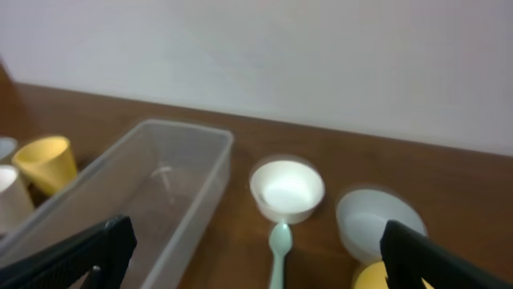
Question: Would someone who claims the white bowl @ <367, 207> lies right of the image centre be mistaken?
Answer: no

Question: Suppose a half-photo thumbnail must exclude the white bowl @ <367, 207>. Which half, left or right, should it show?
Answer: left

